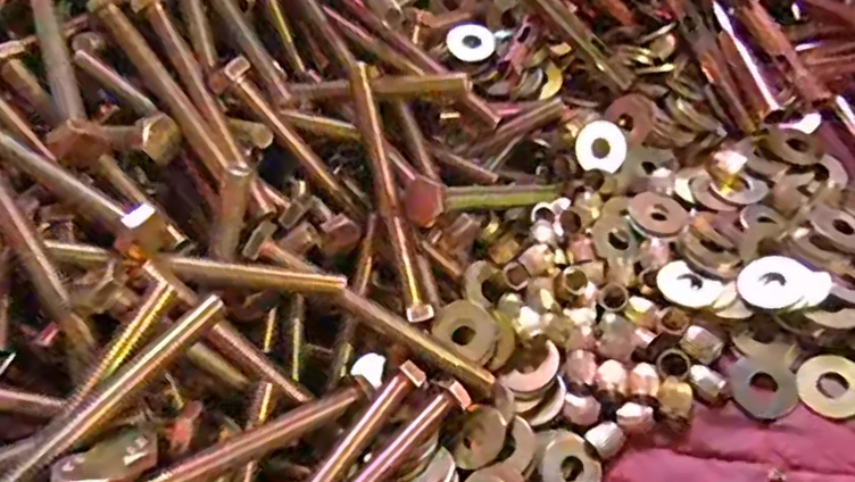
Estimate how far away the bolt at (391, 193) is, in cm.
28.4
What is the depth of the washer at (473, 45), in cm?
36.3
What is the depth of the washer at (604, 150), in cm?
33.6
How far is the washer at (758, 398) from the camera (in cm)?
27.1
